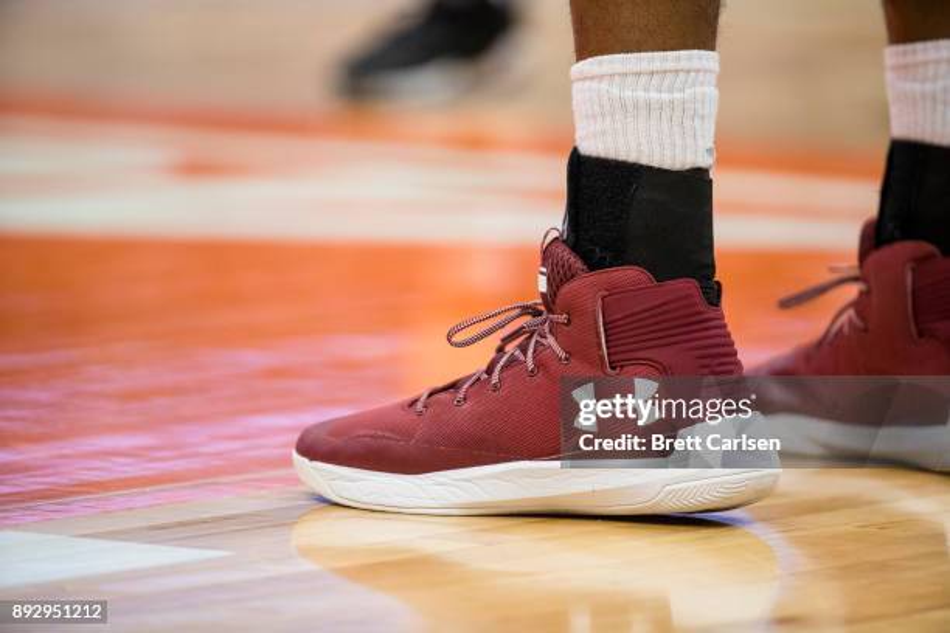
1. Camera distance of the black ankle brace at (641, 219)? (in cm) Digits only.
167.5
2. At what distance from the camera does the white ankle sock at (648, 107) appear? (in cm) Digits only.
166.6
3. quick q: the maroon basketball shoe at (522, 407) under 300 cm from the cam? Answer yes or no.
yes
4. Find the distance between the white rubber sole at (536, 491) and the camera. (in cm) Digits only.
166.9
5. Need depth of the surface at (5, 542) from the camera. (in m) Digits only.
1.577
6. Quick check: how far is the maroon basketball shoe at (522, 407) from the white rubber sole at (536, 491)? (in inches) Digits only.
2.3
